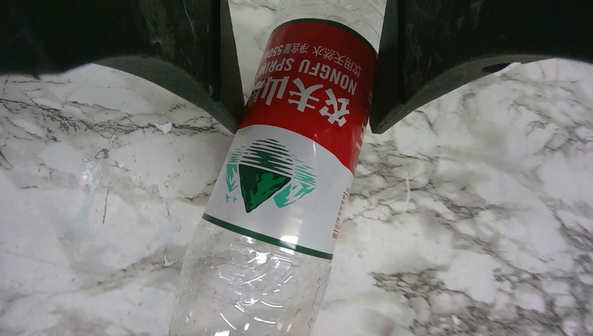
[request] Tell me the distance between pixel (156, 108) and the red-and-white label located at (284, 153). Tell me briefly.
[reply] Estimated: 14.0 cm.
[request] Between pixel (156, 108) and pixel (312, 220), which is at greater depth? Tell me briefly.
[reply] Pixel (156, 108).
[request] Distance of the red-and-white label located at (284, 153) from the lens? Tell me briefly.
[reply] Around 10.8 cm.
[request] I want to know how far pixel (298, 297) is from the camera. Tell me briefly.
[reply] Estimated at 10.9 cm.
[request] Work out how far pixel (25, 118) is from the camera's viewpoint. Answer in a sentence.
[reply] The camera is 18.8 cm from pixel (25, 118).
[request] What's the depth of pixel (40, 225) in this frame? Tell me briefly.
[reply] Estimated at 18.6 cm.
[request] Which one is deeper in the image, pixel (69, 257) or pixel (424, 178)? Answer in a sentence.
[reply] Pixel (424, 178) is deeper.
